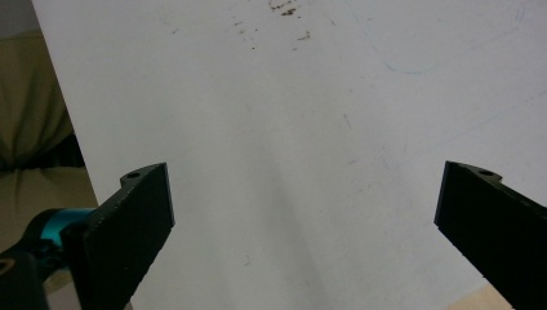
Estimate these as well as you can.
Is point <416, 120> out past 5.8in from the camera? (yes/no) yes
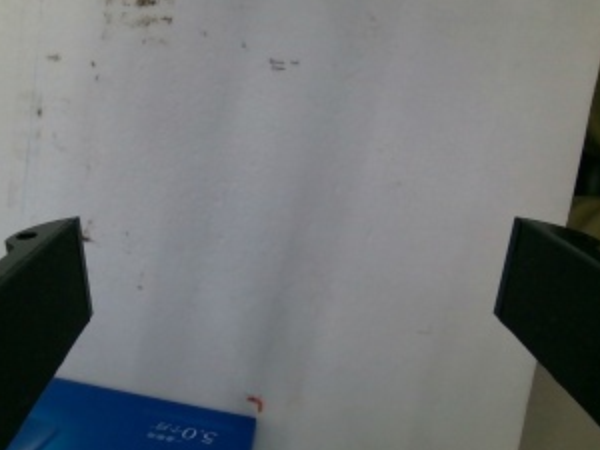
Is point <327, 89> out past 20in from the camera? (yes/no) no
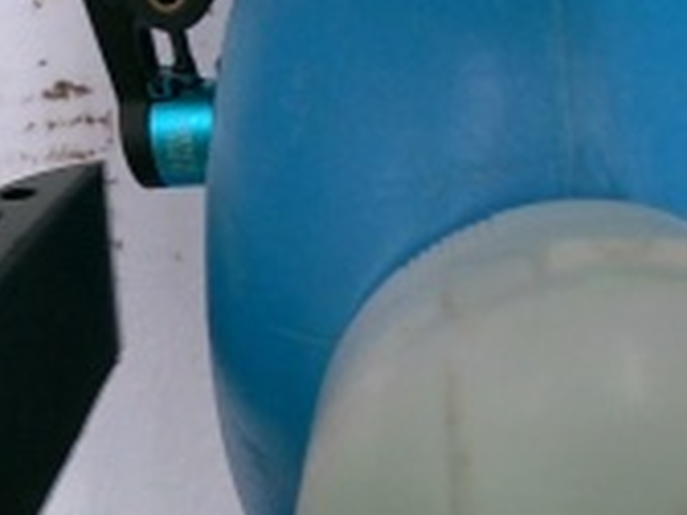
Is point <304, 365> out past 6in from the camera? (yes/no) no
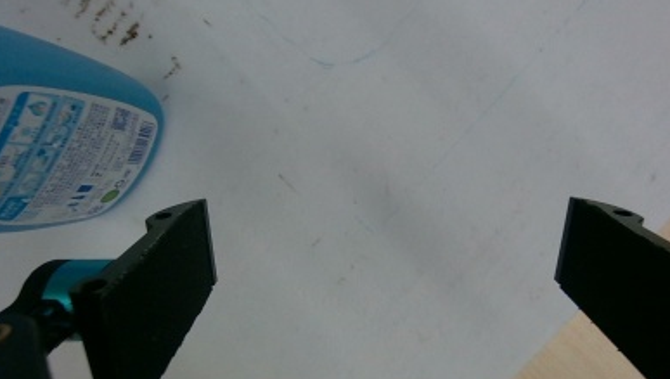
Is point <187, 147> out past 20in from the camera? (yes/no) no
